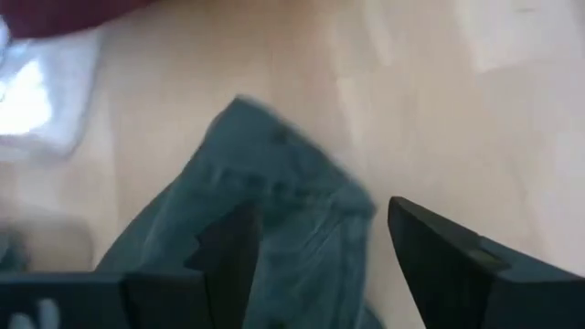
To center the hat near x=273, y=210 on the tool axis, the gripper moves 2cm to the left and 4cm down.
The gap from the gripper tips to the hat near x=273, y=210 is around 9cm.
